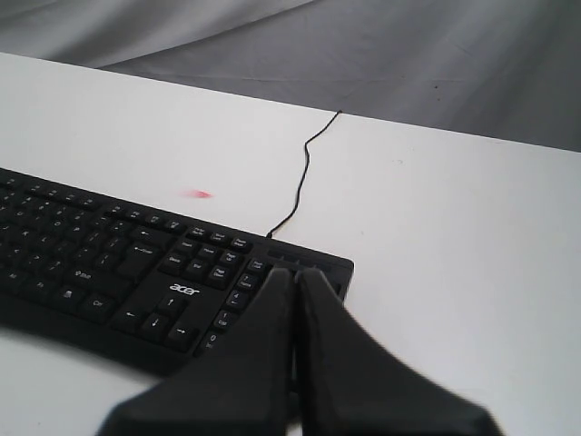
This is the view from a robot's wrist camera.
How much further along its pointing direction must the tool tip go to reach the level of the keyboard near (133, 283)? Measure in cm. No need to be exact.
18
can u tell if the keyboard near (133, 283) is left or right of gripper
left
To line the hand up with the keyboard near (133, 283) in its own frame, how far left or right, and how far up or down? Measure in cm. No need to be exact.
11 left, then 10 down
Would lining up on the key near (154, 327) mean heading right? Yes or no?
no
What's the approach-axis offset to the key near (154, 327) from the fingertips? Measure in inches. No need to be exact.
6
